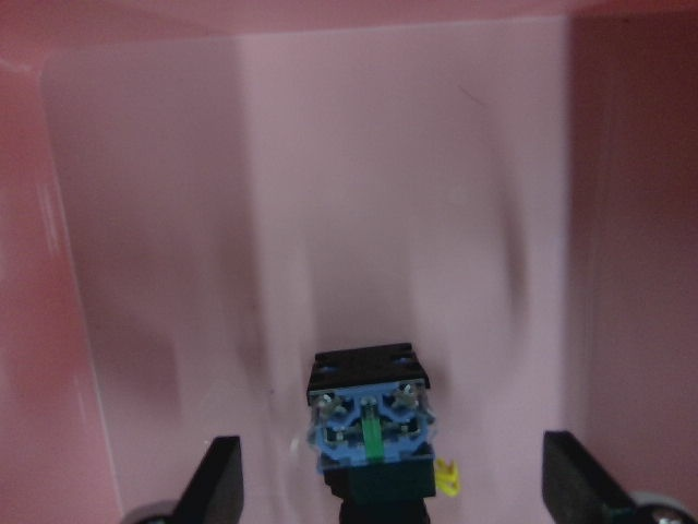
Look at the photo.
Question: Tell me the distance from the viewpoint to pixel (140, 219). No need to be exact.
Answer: 0.16 m

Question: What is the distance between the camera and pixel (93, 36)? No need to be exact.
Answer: 0.14 m

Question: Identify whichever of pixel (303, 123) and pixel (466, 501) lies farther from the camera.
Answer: pixel (466, 501)

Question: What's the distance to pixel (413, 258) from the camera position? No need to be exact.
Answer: 0.16 m

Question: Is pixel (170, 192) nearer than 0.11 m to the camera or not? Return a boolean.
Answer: false

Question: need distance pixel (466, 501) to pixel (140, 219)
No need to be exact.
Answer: 0.15 m

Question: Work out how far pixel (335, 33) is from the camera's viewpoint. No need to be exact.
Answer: 0.15 m

